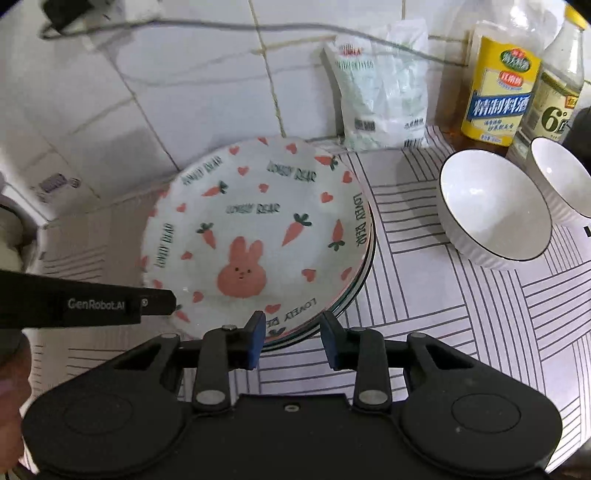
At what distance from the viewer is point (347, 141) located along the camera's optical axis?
0.922 feet

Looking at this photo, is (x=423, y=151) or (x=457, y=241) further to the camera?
(x=423, y=151)

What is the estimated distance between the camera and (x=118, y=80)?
202mm

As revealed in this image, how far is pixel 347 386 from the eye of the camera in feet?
0.612

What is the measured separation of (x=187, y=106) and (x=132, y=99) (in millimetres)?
66

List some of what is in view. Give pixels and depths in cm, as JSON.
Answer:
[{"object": "white bag", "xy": [381, 96], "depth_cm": 21.6}, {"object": "yellow-labelled bottle", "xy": [497, 96], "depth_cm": 17.9}, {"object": "striped mat", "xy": [443, 295], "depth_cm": 20.1}]

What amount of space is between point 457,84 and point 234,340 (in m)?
0.359

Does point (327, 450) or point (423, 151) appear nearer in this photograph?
point (327, 450)

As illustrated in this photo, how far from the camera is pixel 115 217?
0.314 metres

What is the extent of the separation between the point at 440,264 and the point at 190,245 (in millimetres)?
224

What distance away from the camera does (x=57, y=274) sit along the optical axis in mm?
293

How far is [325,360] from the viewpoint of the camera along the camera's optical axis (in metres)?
0.200

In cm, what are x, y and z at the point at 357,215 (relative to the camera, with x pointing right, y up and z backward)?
(5.0, 3.2, -20.1)

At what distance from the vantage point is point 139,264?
27.4 centimetres

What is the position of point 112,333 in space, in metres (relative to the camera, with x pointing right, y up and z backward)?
(-0.192, -0.082, -0.244)

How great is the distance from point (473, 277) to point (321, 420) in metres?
0.214

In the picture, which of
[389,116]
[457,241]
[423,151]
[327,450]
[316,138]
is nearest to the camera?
[327,450]

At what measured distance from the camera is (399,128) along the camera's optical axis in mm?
241
